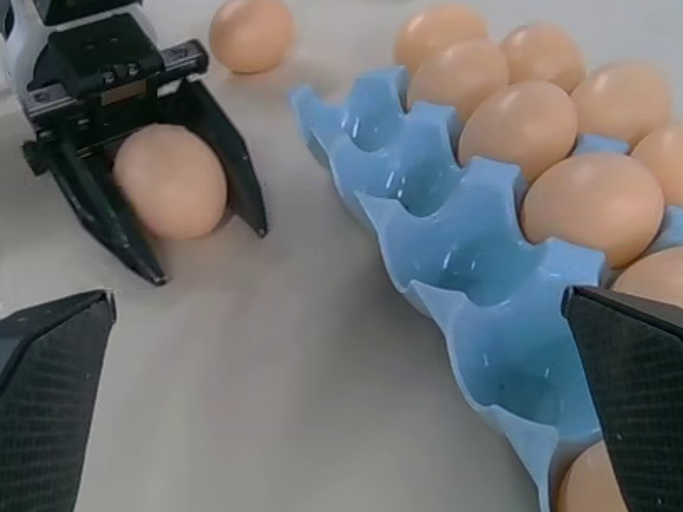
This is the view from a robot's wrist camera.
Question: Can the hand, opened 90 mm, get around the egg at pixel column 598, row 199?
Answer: Yes

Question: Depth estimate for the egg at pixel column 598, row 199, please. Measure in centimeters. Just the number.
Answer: 20.6

